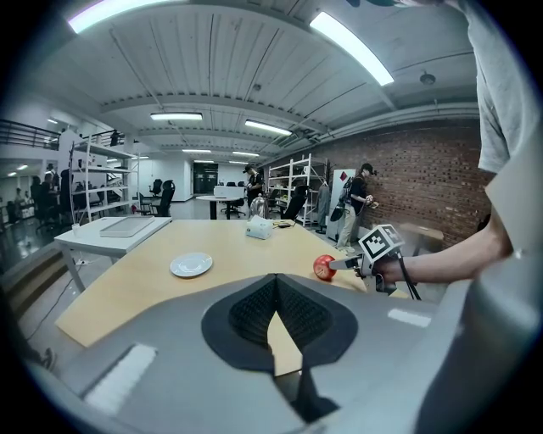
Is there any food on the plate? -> No, it's empty.
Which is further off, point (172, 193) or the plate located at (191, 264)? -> point (172, 193)
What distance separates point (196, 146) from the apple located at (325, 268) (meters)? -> 6.14
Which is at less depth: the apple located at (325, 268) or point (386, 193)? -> apple located at (325, 268)
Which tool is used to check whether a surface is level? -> A spirit level
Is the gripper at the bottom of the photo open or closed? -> The gripper's jaws look open, with nothing held between them.
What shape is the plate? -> Round
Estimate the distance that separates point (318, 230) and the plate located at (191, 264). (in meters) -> 3.17
